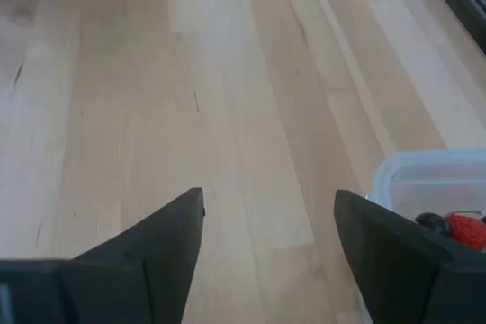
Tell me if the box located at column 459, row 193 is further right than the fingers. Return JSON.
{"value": true}
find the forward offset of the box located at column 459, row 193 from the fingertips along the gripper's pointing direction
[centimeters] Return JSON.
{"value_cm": 11.3}
